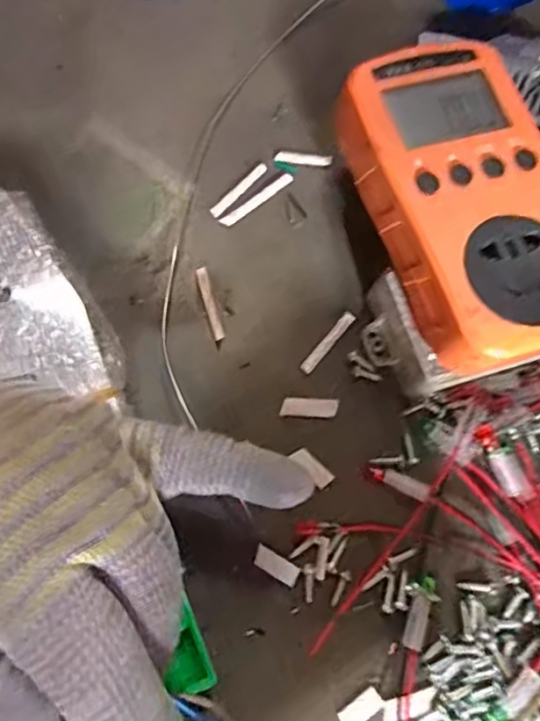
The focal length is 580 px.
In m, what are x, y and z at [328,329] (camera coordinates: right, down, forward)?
(0.026, -0.015, 0.265)

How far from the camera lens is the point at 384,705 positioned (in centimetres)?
23.9

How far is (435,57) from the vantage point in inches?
8.97

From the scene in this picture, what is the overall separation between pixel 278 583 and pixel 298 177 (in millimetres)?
181

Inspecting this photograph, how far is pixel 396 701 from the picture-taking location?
241mm

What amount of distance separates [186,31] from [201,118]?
5.4 cm

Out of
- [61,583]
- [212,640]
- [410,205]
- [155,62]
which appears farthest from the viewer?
[155,62]

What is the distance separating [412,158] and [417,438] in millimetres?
118

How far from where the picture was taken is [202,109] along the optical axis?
0.918 ft

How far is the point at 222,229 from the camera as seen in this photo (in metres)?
0.27

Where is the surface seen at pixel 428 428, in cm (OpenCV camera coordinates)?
(6.8, 2.8, 26.0)

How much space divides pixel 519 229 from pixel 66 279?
176 mm

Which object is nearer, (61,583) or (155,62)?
(61,583)

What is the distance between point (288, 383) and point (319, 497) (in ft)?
0.16

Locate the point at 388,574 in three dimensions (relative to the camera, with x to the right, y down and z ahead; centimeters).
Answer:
(4.7, 8.4, 24.7)

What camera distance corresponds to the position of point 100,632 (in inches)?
5.35

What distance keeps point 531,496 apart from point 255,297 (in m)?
0.14

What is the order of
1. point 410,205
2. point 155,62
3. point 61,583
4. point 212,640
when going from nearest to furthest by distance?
point 61,583
point 410,205
point 212,640
point 155,62

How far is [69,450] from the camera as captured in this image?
0.501 ft

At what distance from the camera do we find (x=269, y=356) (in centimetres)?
25.9

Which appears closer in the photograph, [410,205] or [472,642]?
[410,205]

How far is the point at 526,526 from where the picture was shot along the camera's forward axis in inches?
9.98

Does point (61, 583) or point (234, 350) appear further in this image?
point (234, 350)
